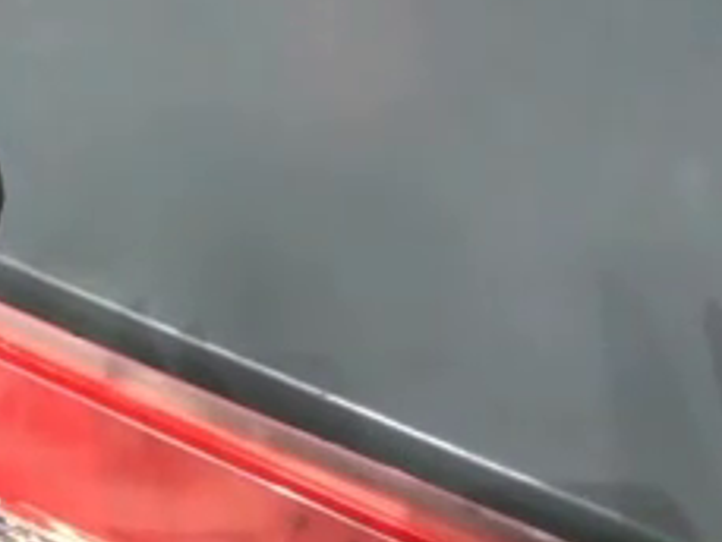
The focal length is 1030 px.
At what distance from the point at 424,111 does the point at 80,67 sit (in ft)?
0.222

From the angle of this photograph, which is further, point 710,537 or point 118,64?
point 118,64

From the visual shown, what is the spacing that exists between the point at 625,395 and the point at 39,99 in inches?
4.69

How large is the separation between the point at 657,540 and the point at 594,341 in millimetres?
33

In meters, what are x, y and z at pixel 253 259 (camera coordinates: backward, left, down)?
(-0.175, 0.018, -0.002)

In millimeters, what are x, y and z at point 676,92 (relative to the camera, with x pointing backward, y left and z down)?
(-201, -61, -35)

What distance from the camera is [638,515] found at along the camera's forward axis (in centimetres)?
15.4

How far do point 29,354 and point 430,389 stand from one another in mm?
65

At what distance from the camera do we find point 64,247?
17.4 cm

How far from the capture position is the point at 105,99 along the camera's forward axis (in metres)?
0.195

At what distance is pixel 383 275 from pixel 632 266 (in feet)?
0.140

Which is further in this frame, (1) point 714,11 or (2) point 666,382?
(1) point 714,11

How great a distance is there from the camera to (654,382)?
166 mm

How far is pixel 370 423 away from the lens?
0.160 meters

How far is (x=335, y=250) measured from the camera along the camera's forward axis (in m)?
0.177

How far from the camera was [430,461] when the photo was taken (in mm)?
158

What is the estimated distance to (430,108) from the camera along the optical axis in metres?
0.197

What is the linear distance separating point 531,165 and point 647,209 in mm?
22

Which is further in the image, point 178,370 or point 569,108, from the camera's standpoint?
point 569,108

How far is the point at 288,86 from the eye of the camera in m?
0.199

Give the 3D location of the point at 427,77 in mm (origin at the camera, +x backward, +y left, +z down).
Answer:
(-202, -13, -38)
